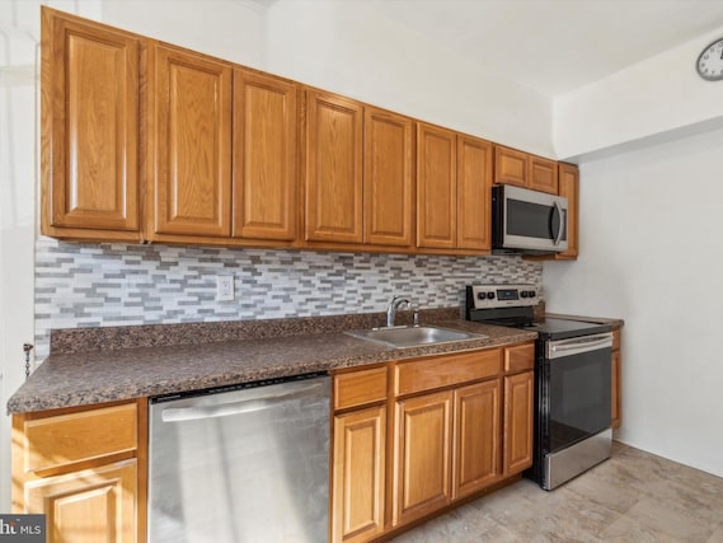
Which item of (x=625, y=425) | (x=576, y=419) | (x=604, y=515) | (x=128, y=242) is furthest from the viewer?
(x=625, y=425)

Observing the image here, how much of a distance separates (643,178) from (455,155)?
156cm

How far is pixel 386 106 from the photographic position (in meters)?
2.24

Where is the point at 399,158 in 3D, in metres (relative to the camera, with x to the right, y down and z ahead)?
(0.21, -0.62, 2.11)

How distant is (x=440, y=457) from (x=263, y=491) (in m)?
0.90

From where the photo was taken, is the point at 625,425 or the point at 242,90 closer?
the point at 242,90

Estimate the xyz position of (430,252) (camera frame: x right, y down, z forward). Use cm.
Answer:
(41, -11, 227)

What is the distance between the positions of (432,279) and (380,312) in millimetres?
512

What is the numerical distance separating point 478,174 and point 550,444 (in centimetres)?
168

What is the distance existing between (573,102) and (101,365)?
347cm

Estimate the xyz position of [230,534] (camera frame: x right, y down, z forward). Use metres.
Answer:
(-0.45, 0.90, 1.33)

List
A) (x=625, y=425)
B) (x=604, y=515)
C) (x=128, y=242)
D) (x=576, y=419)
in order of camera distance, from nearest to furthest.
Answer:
(x=128, y=242)
(x=604, y=515)
(x=576, y=419)
(x=625, y=425)

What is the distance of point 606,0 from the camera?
201cm

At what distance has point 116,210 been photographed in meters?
1.44

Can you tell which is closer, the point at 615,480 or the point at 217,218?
the point at 217,218

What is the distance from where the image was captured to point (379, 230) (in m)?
2.03

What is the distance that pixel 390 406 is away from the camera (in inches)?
67.9

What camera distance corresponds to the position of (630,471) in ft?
8.15

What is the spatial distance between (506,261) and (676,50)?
171 cm

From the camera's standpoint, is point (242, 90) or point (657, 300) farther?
point (657, 300)

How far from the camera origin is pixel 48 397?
1056mm

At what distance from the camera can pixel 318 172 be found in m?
1.84

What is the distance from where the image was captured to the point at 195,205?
1.56 m
